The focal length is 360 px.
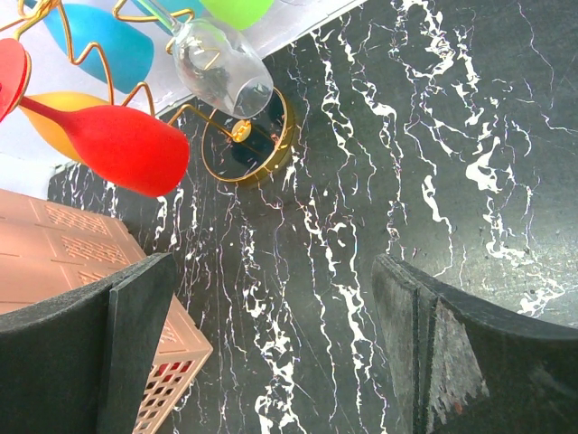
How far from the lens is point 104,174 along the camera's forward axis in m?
0.33

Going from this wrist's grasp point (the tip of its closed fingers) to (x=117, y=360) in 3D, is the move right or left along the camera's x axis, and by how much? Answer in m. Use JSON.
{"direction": "left", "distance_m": 0.041}

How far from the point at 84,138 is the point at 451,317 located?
12.38 inches

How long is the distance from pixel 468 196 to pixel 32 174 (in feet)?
3.06

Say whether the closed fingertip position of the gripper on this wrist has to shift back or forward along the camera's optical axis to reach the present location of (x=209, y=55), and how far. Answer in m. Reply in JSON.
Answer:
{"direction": "forward", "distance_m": 0.150}

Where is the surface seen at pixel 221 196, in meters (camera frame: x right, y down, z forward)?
(-0.102, -0.036, 0.534)

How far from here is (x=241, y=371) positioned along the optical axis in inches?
17.57

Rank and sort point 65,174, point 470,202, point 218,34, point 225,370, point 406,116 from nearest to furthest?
point 218,34 → point 470,202 → point 406,116 → point 225,370 → point 65,174

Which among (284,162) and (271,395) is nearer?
(271,395)

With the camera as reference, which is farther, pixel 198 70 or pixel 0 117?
pixel 198 70

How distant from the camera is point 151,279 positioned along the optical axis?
12.6 centimetres

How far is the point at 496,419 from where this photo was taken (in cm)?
6.9

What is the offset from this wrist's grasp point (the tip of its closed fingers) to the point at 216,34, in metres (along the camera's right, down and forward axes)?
(-0.053, -0.171, 0.144)

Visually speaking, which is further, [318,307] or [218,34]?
[318,307]

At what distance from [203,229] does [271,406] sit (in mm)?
263

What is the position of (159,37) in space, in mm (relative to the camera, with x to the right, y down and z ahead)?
(-200, -280, 540)

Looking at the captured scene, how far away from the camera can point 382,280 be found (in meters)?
0.14

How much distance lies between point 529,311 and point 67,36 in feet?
1.61

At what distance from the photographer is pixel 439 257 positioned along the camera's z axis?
0.36m

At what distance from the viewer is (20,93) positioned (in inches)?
9.10

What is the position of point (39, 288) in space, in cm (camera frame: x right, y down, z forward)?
(-26.6, 7.3, 37.3)

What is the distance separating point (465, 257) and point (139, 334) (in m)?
0.32

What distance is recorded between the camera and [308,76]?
50.3cm

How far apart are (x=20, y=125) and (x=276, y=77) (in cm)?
55.8

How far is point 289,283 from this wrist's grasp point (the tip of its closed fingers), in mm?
298

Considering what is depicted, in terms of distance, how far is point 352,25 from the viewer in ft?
1.59

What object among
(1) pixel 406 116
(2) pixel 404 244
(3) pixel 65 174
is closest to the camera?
(2) pixel 404 244
